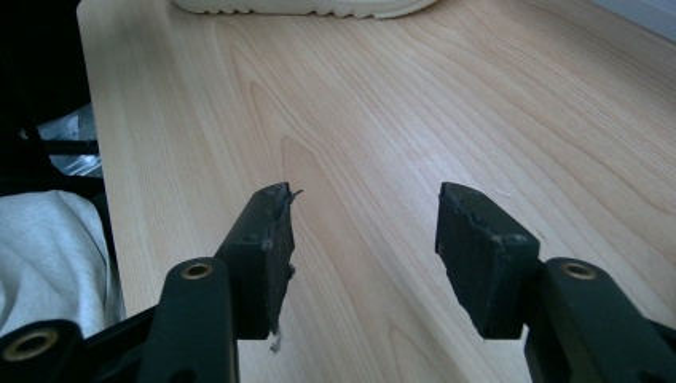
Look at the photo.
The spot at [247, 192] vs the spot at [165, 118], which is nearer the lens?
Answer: The spot at [247, 192]
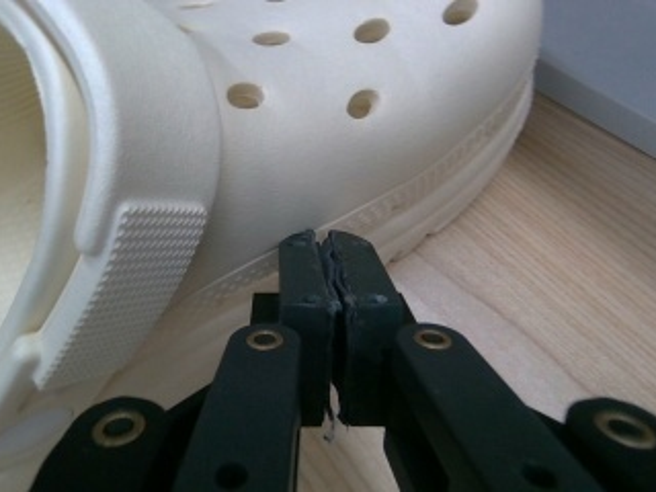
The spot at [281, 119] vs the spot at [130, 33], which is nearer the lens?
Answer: The spot at [130, 33]
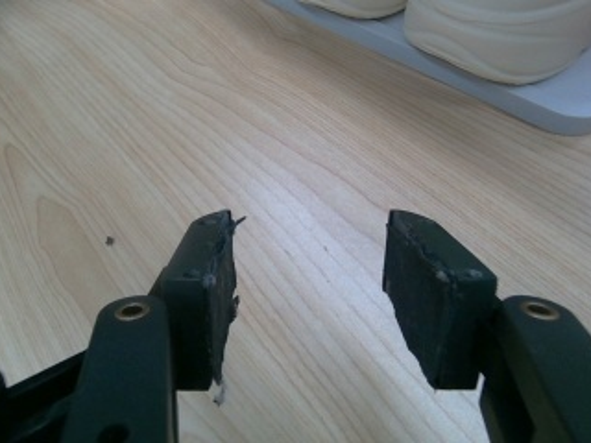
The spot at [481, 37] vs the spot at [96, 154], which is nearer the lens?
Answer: The spot at [481, 37]
